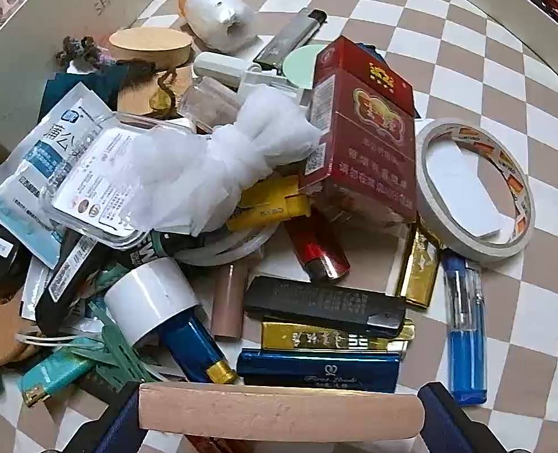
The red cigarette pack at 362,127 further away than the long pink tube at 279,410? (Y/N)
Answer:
Y.
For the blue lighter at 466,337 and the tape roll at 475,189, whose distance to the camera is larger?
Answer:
tape roll
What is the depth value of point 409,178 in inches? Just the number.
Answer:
6.3
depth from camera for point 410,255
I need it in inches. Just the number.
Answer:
6.9
